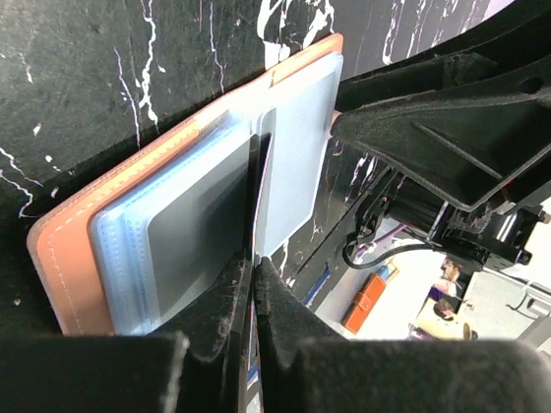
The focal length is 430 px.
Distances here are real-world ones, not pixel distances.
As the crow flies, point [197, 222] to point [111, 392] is 0.104 m.
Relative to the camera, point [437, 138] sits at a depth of 0.195 m.
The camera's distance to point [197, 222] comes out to 0.133 m.
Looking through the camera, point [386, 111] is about 0.191 m away.
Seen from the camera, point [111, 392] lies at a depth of 0.030 m.
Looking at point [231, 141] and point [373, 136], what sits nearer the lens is point [231, 141].
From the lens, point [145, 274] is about 0.119 m away.
